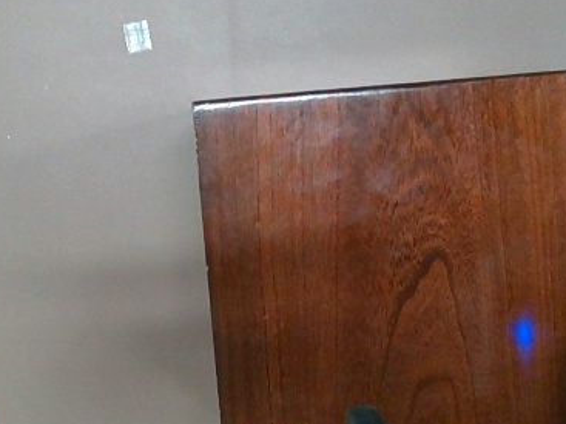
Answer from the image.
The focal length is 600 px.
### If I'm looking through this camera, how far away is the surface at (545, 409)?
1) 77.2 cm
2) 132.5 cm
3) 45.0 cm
3)

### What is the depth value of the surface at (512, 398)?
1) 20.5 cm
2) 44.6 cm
2)

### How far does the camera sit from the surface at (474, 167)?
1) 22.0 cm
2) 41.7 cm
2)

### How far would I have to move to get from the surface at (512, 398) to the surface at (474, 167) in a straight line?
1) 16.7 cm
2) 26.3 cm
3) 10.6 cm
1)

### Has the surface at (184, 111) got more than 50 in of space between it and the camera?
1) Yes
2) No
2)

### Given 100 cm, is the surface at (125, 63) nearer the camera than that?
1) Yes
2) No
1)

